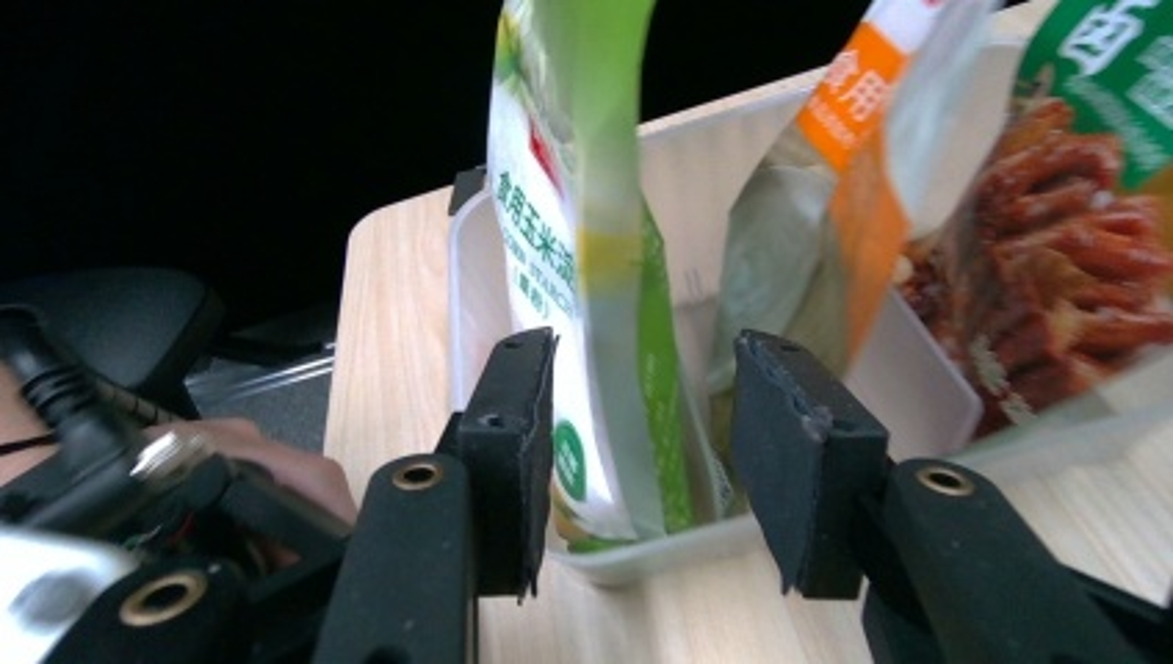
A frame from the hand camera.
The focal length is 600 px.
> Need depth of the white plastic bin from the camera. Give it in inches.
10.0
